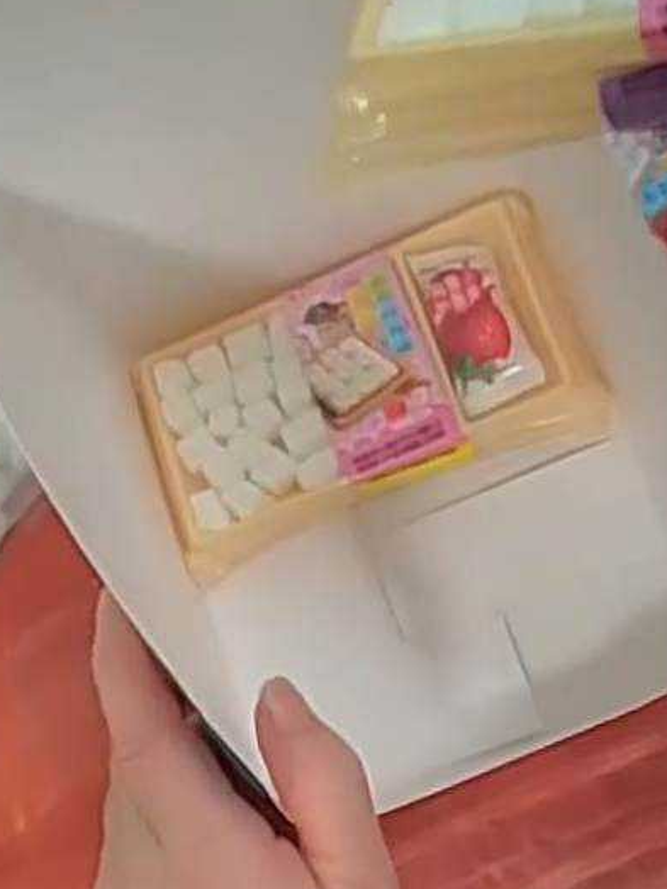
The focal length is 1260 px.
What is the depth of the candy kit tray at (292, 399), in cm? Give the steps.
Opposite edges: (155, 469), (575, 311)
Physical size ~ 14.0 cm
Size in pixels = sqrt((575 - 155)**2 + (469 - 311)**2) = 449 px
Depth = focal length * physical size / size in pixels = 1260 * 14.0 / 449 = 39.3 cm
